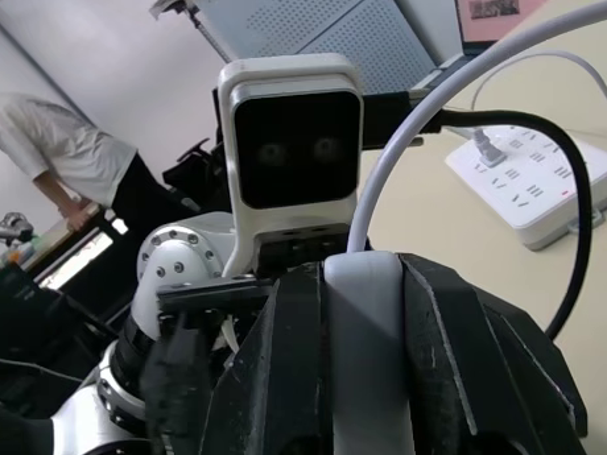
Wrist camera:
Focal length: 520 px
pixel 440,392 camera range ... 2.7 inches.
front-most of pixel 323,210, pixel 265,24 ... Pixel 323,210.
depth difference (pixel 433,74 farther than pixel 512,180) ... 29.0 inches.
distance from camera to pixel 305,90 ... 6.0 inches.
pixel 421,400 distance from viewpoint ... 3.0 inches.
